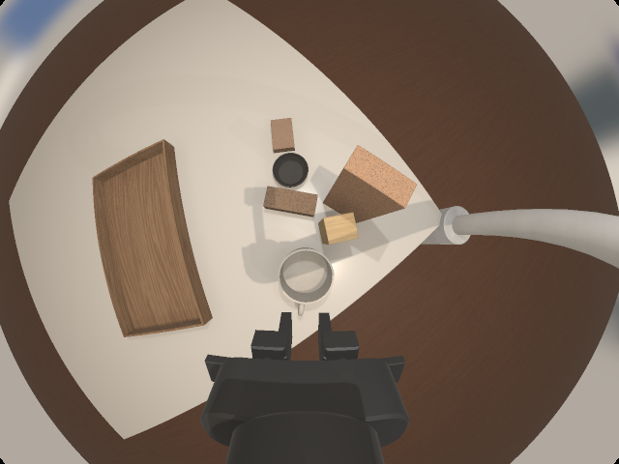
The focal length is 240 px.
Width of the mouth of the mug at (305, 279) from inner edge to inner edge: 9.0 cm
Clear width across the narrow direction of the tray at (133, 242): 23.0 cm
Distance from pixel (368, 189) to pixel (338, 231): 12.1 cm
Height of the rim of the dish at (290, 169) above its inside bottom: 2.1 cm
